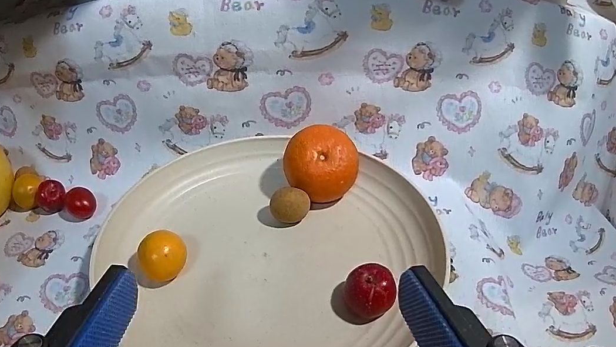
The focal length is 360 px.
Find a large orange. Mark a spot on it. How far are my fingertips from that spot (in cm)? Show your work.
Where the fingertips would meet: at (271, 268), depth ≈ 12.9 cm
Large orange: at (322, 158), depth ≈ 22.1 cm
Forward = object depth - fingertip depth = 22.1 - 12.9 = 9.2 cm
Right of the fingertips ≈ 3.2 cm
Down from the fingertips ≈ -4.3 cm
Total distance = √(forward² + right² + down²) = √(9.2² + 3.2² + (-4.3)²) = 10.6 cm
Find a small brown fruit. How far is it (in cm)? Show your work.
Pixel: (289, 203)
Opposite edges: (270, 200), (308, 211)
Apparent span = √((308 - 270)² + (211 - 200)²) = 40 px
Real span ≈ 2.4 cm
Distance from the camera = focal length · real span / apparent span = 360 · 2.4 / 40 = 21.6 cm
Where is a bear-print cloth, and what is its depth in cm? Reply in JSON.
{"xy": [508, 105], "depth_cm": 22.5}
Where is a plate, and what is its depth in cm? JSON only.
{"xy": [246, 328], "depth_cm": 16.5}
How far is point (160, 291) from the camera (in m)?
0.183
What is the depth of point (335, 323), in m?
0.165
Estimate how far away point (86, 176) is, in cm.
28.2
